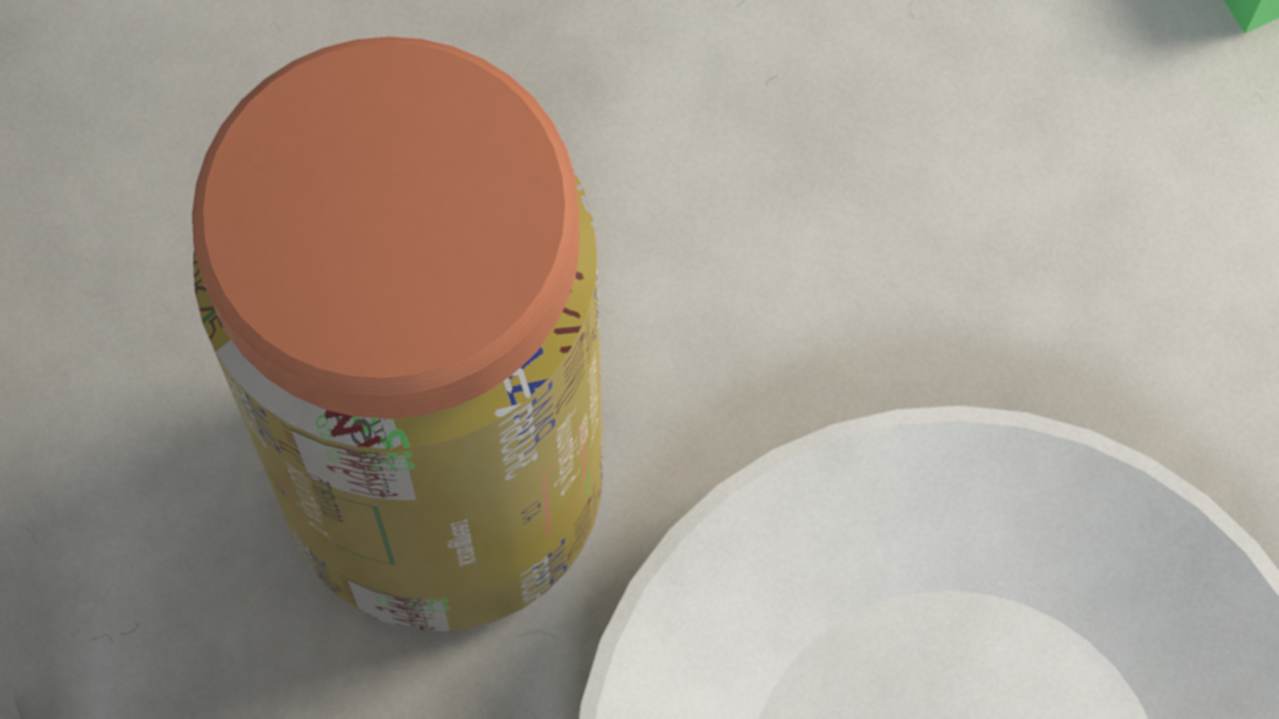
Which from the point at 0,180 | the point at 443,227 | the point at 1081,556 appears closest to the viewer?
the point at 443,227

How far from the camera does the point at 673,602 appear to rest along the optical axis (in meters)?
0.520

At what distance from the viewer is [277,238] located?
40.9 cm

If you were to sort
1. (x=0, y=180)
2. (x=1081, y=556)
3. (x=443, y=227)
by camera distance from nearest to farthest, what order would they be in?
1. (x=443, y=227)
2. (x=1081, y=556)
3. (x=0, y=180)

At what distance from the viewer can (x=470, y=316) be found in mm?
406

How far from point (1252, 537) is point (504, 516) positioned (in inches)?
6.31

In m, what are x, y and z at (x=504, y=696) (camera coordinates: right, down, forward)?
(-0.026, 0.064, 0.533)

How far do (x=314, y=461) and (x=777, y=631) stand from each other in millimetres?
126

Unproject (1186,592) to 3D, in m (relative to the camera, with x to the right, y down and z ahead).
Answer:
(0.103, 0.044, 0.525)

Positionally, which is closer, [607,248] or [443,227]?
[443,227]

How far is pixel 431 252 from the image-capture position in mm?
409

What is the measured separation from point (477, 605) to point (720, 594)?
1.81 inches

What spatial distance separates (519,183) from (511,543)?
9.5cm

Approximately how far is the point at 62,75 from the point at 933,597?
207mm

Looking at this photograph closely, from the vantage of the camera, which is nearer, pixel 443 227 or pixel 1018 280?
pixel 443 227

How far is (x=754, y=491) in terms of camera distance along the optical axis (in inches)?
20.66

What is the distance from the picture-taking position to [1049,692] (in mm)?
529

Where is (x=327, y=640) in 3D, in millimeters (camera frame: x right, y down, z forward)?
(-60, 54, 536)

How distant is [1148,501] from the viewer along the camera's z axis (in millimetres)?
526

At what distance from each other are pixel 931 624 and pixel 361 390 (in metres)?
0.168

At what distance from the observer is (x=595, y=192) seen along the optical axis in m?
0.567

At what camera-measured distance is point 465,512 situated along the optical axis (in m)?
0.458
